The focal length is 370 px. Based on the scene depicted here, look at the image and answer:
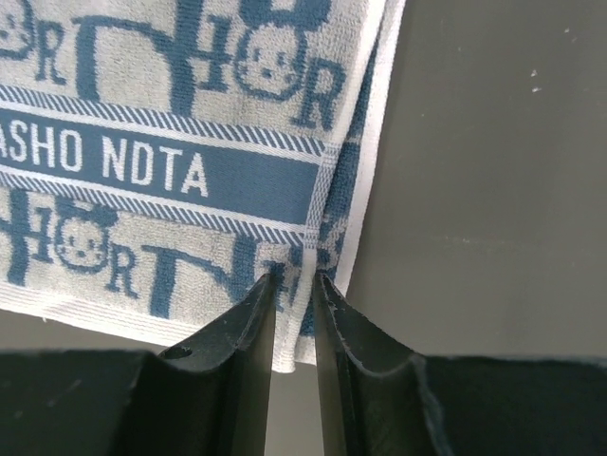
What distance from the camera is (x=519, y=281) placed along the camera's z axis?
0.465ft

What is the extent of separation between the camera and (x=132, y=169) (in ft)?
0.499

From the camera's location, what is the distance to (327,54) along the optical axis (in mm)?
125

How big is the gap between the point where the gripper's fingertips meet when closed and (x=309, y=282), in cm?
0.7

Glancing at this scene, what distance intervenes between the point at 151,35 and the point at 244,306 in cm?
10.5

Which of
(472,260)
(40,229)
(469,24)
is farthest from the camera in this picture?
(40,229)

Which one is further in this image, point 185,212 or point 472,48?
point 185,212

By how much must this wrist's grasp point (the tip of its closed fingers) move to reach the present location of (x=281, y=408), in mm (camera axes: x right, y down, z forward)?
(-7, 66, 30)

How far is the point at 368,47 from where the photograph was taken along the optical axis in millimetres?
123

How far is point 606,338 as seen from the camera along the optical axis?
0.465ft

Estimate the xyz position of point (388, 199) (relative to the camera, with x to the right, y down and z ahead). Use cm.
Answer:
(3.2, -1.2, 14.2)

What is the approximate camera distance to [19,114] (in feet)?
0.507

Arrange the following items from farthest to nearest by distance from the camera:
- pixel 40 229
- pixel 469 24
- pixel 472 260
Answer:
pixel 40 229 > pixel 472 260 > pixel 469 24

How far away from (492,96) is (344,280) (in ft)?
0.281

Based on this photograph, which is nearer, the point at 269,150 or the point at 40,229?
the point at 269,150

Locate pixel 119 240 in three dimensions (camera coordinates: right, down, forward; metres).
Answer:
(-0.081, 0.004, 0.162)

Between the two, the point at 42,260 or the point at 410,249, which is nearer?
the point at 410,249

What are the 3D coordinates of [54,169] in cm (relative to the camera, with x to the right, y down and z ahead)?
(-10.8, -2.7, 15.9)

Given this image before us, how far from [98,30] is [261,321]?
0.126 metres

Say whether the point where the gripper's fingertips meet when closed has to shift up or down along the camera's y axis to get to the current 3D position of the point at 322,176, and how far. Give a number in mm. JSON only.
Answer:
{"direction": "up", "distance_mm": 41}

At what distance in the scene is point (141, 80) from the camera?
0.460 ft

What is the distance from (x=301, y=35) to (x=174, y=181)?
0.074 meters

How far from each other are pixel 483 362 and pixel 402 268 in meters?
0.117

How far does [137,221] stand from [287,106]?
0.080 metres

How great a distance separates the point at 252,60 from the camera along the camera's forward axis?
0.130 metres

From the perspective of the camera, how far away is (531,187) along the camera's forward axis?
0.433 feet

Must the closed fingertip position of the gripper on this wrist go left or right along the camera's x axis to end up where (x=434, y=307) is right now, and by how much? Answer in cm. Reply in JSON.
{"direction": "right", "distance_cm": 5.7}
